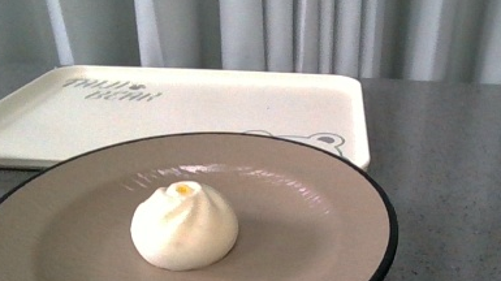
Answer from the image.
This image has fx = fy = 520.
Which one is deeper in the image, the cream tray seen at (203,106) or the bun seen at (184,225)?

The cream tray.

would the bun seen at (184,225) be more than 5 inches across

No.

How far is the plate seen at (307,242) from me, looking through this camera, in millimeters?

Approx. 300 millimeters.

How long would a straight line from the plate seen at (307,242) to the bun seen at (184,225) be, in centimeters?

Approx. 7.3 centimeters.

